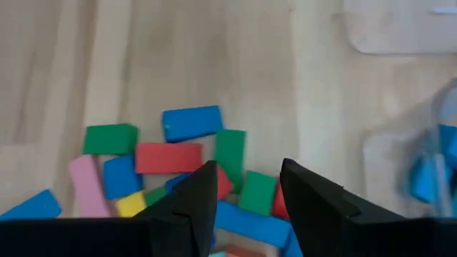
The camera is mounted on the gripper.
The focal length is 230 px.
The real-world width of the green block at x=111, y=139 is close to 0.029 m.
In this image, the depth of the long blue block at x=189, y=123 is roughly 0.235 m.
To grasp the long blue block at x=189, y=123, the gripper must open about 0.030 m.
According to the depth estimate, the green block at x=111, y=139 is 0.233 m from the camera.
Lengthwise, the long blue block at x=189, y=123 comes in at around 0.060 m.
